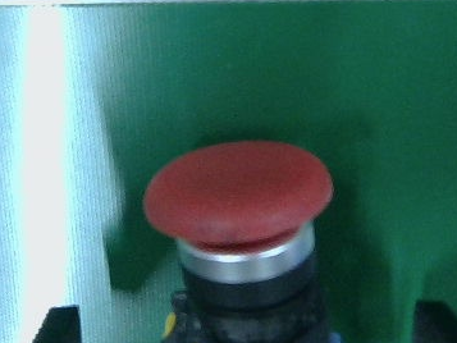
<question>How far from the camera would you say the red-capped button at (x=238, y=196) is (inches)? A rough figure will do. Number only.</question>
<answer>5</answer>
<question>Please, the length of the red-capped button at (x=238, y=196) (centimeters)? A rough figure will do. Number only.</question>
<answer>4</answer>
